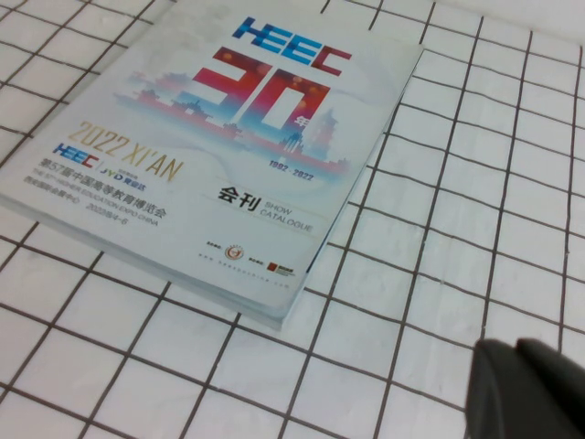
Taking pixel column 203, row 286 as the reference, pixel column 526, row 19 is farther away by 196mm.
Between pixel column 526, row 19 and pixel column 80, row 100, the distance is 412mm.
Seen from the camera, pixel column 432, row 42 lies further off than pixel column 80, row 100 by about 100mm.
